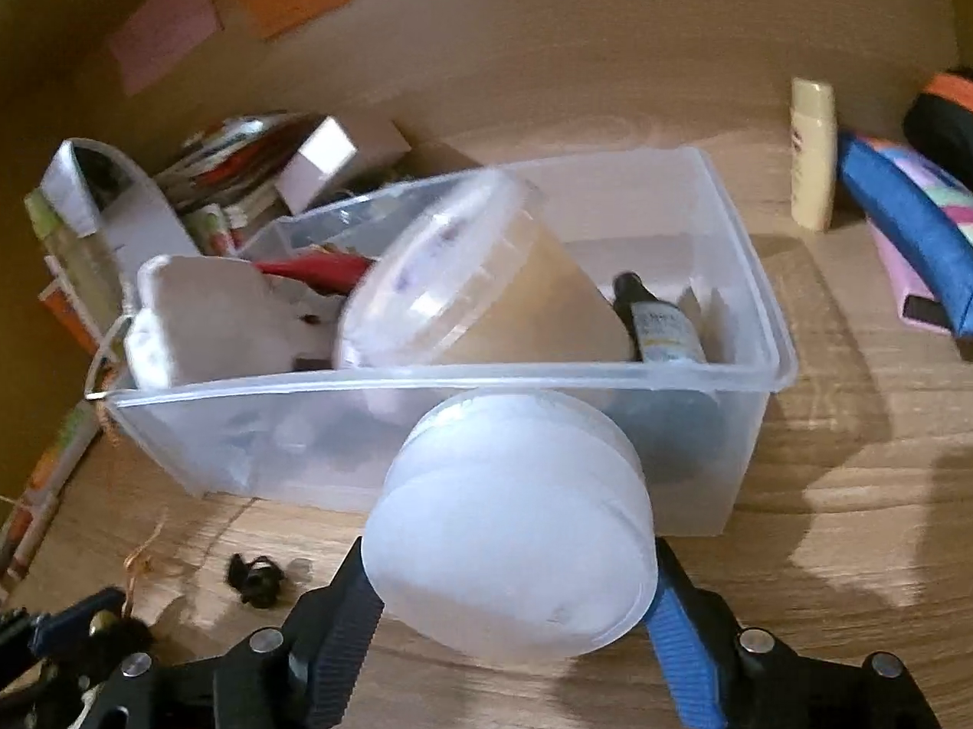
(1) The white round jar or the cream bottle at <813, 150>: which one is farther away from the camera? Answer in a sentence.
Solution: The cream bottle is more distant.
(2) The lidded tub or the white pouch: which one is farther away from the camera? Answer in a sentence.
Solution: The white pouch is more distant.
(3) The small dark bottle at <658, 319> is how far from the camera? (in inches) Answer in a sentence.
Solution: Its depth is about 5.9 inches.
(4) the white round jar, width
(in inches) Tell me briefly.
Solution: Best guess: 2.3 inches.
